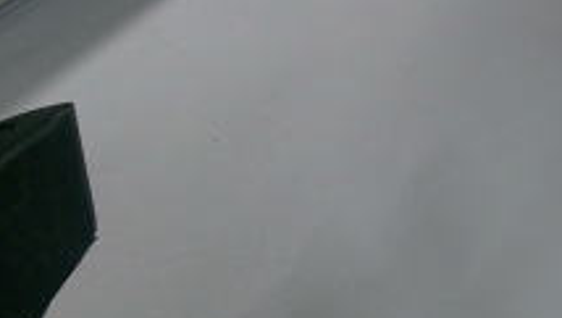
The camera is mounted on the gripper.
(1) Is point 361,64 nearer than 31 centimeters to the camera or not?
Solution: yes
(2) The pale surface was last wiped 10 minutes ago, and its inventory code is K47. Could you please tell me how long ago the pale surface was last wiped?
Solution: The pale surface was last wiped 10 minutes ago.
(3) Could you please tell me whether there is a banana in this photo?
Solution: No, there isn't.
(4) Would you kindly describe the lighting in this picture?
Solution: Rather dim, with soft shadows.
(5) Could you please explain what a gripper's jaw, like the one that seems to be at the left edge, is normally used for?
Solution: It is normally used for grasping and holding objects.
